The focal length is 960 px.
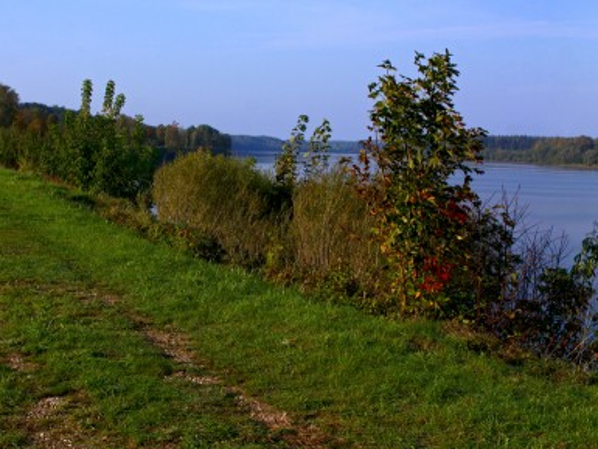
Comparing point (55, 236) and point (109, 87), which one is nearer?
point (55, 236)

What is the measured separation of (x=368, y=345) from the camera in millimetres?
6911

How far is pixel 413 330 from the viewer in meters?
7.48

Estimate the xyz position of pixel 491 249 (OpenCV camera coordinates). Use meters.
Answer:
(1.84, 0.24, 9.33)

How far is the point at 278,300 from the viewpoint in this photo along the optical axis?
338 inches

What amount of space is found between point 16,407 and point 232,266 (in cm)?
609

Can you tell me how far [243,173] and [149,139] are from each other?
20014 millimetres

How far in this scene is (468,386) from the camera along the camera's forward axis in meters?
5.90

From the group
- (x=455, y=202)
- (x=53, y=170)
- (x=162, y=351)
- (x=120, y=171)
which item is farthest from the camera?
(x=53, y=170)

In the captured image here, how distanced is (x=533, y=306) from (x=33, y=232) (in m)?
7.84

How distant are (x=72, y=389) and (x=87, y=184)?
18446mm

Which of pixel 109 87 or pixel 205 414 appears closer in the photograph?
pixel 205 414

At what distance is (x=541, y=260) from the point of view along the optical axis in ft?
30.6

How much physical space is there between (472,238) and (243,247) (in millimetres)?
5067

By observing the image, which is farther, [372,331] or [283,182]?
[283,182]

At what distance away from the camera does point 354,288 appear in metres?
9.61

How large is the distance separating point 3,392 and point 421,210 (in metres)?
4.12

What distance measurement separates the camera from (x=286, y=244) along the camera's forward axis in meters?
12.3

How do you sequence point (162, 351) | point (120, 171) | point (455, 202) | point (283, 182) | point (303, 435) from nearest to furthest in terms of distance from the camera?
point (303, 435) < point (162, 351) < point (455, 202) < point (283, 182) < point (120, 171)

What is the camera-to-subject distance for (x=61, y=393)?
5.56m

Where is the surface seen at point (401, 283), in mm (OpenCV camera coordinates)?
(896, 518, 8490)

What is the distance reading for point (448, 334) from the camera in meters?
7.42

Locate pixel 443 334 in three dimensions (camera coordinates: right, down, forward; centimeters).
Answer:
(110, 84, 740)
